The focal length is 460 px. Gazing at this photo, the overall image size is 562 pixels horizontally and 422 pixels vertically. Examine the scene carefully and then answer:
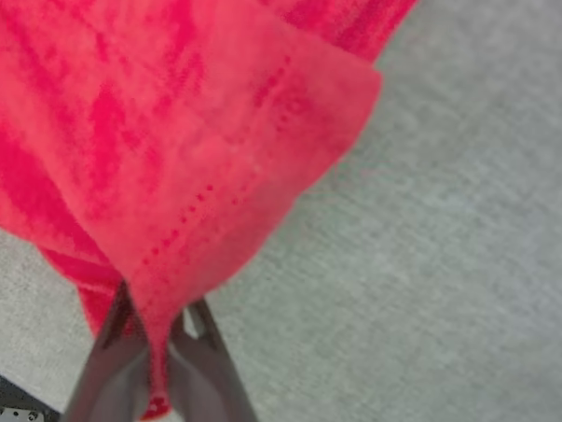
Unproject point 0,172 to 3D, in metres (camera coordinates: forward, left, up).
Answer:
(0.110, 0.074, 0.011)

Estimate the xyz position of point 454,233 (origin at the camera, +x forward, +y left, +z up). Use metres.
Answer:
(0.126, -0.041, -0.006)

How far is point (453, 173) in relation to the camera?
0.12m

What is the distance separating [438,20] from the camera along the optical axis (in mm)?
116

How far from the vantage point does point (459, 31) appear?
11.6 cm

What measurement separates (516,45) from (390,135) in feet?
0.10

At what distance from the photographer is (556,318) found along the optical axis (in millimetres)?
133

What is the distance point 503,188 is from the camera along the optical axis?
0.405 feet

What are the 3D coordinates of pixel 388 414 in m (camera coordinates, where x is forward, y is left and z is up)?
(0.136, -0.030, -0.057)

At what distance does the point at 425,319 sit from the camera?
0.13m

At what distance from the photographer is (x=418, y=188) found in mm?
123

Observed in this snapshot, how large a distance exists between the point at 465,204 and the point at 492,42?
0.04 m

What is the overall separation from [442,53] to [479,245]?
46 millimetres

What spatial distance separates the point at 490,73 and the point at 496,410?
0.09 m

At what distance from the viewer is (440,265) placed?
128 mm

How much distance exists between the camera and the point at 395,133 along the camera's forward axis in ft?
0.40
